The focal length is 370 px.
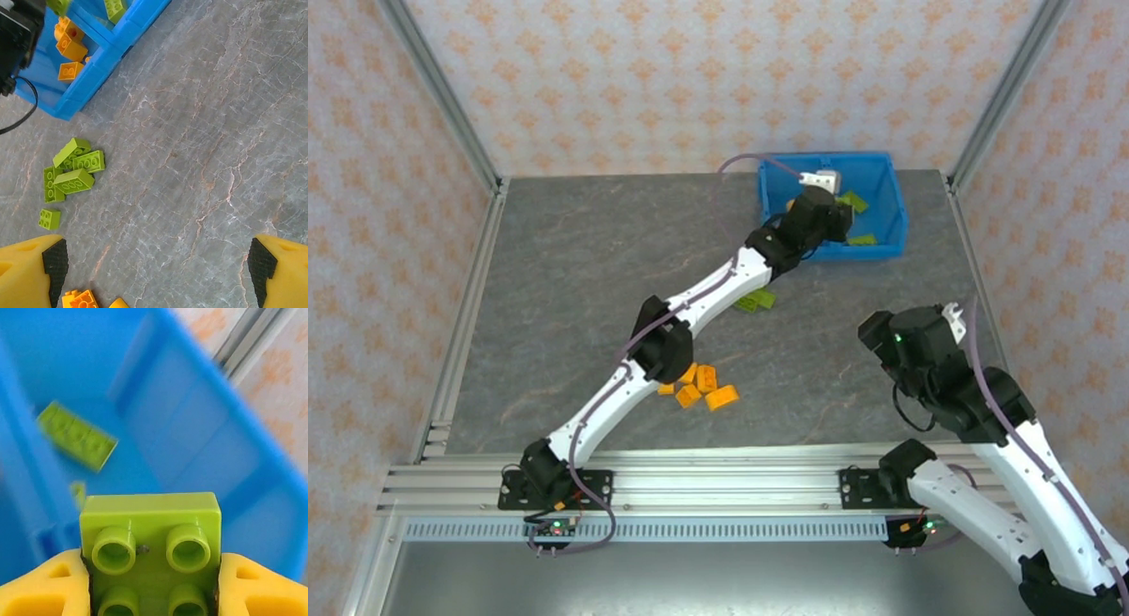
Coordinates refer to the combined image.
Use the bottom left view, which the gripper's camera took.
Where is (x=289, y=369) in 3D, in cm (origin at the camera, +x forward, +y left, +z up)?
(47.3, -17.6, 12.0)

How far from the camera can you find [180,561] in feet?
0.27

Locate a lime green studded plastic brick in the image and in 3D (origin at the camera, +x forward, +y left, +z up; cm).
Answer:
(151,532), at (8.3, 0.1, -1.6)

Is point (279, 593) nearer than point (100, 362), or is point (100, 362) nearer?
point (279, 593)

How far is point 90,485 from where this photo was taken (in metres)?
0.29

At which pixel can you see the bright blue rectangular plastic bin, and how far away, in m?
(230, 449), 0.249 m

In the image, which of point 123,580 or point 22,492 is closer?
point 123,580

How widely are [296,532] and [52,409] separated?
0.661ft

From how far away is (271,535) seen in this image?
23.8 cm

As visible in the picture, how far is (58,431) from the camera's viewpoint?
0.29 meters

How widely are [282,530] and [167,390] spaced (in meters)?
0.13

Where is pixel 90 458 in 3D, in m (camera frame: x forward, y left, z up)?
(0.289, 0.049, 0.003)

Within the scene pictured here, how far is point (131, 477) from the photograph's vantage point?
1.014 ft

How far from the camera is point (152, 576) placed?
0.09 meters

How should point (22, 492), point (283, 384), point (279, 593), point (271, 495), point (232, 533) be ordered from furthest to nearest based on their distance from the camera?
point (283, 384), point (232, 533), point (271, 495), point (22, 492), point (279, 593)

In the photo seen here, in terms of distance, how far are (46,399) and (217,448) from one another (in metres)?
0.15

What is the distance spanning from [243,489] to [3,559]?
0.15m

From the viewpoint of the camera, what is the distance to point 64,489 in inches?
5.86

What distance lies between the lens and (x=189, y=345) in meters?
0.26
